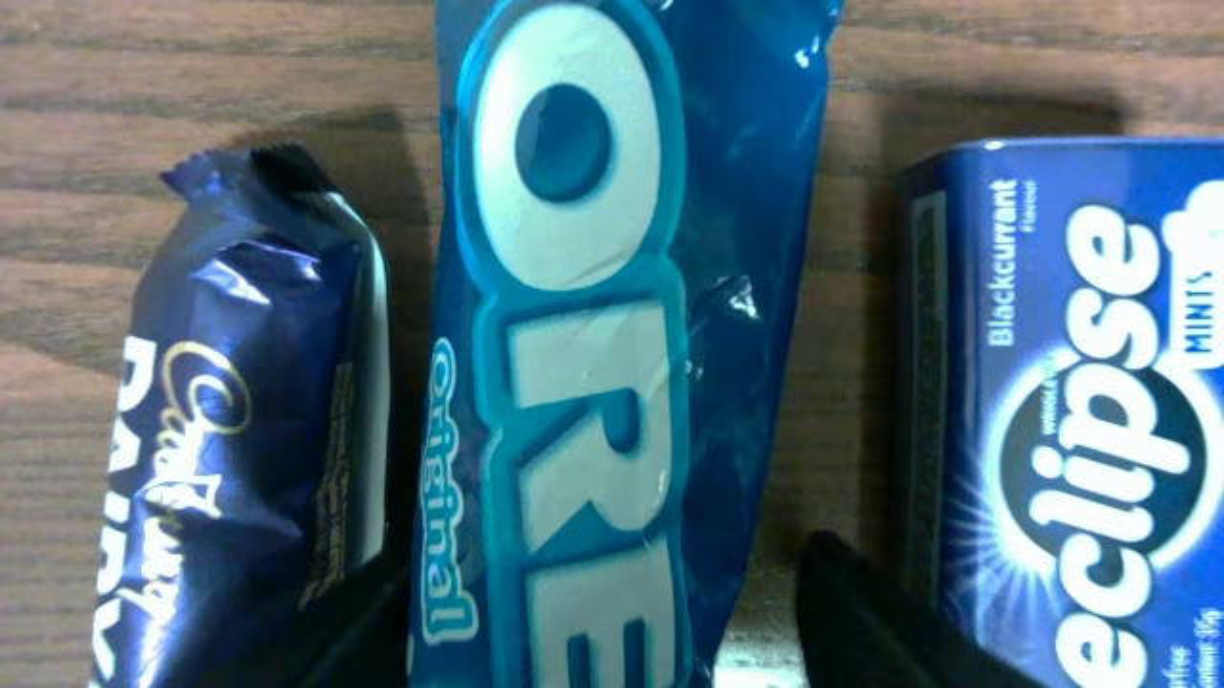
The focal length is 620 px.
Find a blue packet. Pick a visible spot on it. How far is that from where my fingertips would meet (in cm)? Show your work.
Where the fingertips would meet: pixel (610, 564), depth ≈ 9.5 cm
Blue packet: pixel (635, 107), depth ≈ 5.9 cm
Ahead = object depth − fingertip depth = 5.9 − 9.5 = -3.6 cm
Right of the fingertips ≈ 0.3 cm
Down from the fingertips ≈ -5.6 cm
Straight-line distance = √(ahead² + right² + down²) = √((-3.6)² + 0.3² + (-5.6)²) = 6.7 cm
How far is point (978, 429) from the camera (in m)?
0.08
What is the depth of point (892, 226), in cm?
9.9
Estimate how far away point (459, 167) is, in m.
0.06
